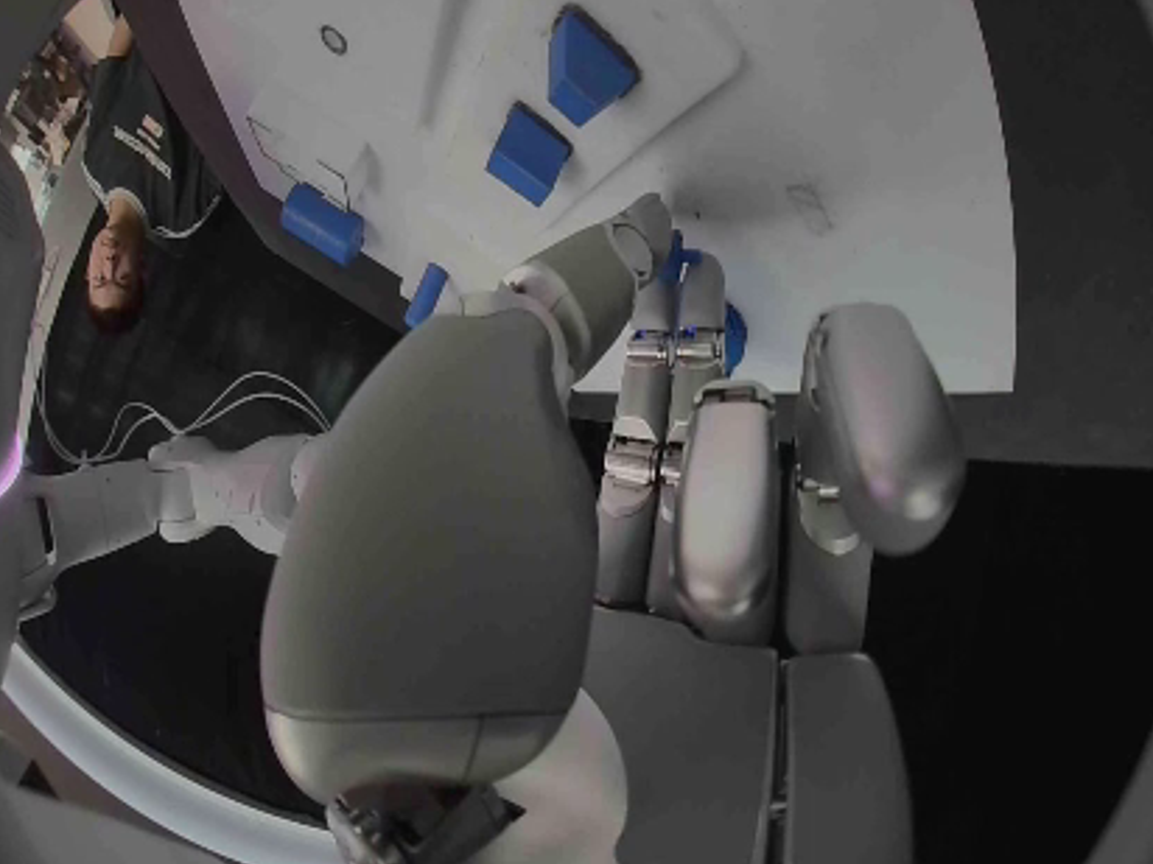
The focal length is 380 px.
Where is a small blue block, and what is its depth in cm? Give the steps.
Location: (527, 155)
Edge pixels: (499, 135), (559, 177)
Span in the image = sqrt((559 - 499)^2 + (177 - 135)^2) = 73 px
Actual span: about 2.1 cm
Distance = focal length * actual span / span in the image = 380 * 2.1 / 73 = 10.9 cm
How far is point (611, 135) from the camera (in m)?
0.10
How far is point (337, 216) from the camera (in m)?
0.24
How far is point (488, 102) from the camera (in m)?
0.11
